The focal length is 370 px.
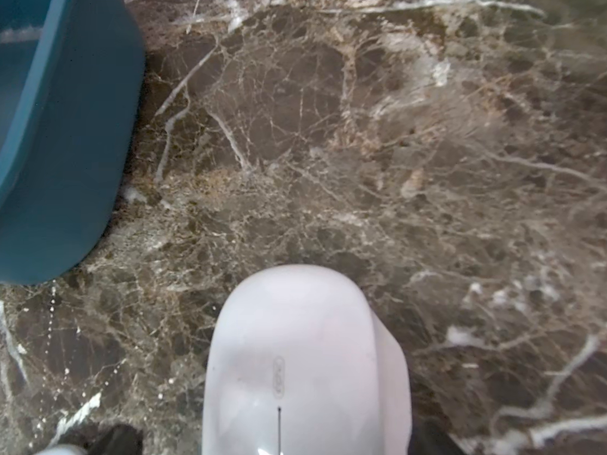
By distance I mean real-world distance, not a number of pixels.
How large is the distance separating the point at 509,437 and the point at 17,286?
217 millimetres

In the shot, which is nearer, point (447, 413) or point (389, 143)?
point (447, 413)

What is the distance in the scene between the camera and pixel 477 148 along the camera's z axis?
152 mm

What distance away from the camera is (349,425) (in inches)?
4.09

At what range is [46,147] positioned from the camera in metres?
0.117

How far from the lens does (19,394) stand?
152 mm

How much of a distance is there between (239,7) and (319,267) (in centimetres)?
13.9

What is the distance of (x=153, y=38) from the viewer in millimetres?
196

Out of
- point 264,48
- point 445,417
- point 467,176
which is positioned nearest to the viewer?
point 445,417

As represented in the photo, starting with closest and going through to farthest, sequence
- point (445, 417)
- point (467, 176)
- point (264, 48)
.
point (445, 417)
point (467, 176)
point (264, 48)

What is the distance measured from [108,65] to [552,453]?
0.206 m

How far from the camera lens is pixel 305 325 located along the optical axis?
0.116 m

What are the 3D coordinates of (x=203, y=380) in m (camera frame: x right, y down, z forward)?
(-0.041, 0.058, 0.142)

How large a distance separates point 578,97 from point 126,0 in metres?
0.229

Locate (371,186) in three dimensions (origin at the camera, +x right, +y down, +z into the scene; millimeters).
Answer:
(27, -15, 154)

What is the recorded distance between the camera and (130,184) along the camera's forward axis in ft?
0.568

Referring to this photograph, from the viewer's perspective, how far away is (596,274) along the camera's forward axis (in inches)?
5.26

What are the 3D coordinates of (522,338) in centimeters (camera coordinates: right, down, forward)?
(7.4, 3.6, 13.1)

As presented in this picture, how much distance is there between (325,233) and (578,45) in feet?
0.395

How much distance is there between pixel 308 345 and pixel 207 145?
4.10 inches

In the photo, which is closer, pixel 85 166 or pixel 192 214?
pixel 85 166

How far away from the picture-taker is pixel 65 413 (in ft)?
0.482

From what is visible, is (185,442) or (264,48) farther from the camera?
(264,48)
